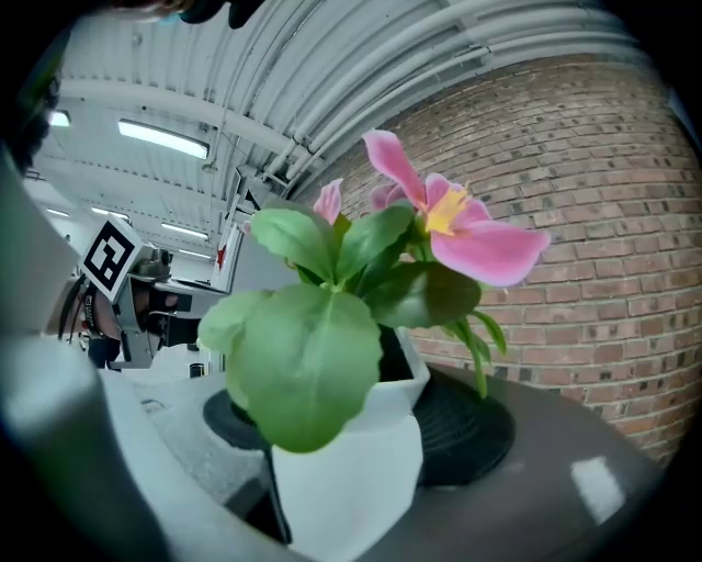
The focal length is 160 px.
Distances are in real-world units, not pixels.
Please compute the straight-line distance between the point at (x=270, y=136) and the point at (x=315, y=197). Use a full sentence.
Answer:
Taking depth into account, the point at (x=270, y=136) and the point at (x=315, y=197) are 0.830 m apart.
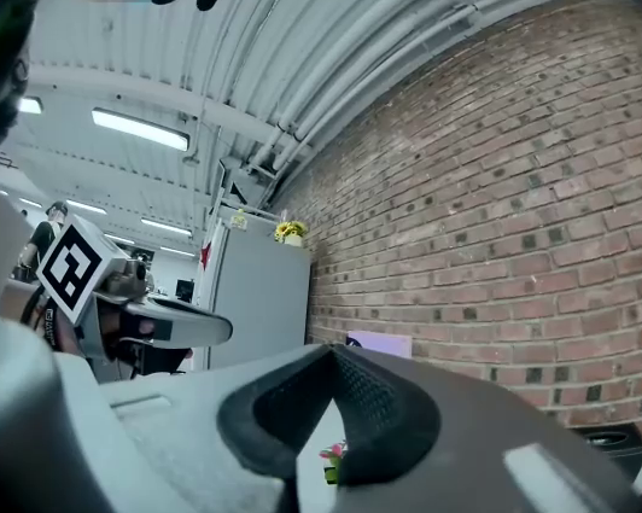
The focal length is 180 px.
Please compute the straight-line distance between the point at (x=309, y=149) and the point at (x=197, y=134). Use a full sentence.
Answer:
Taking depth into account, the point at (x=309, y=149) and the point at (x=197, y=134) are 1.251 m apart.
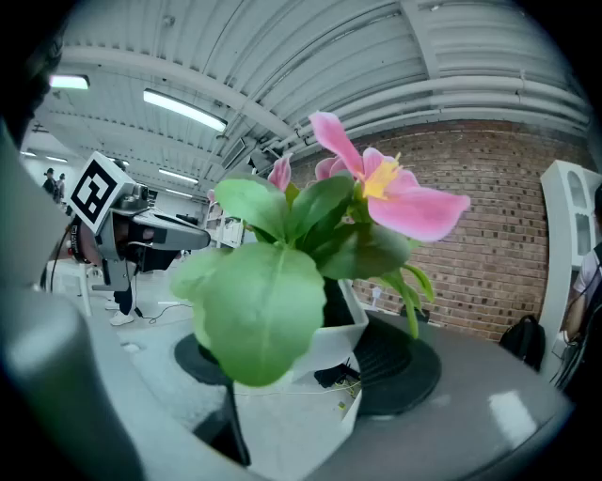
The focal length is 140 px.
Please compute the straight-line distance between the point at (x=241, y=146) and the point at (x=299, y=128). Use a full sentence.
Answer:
Taking depth into account, the point at (x=241, y=146) and the point at (x=299, y=128) are 1.114 m apart.
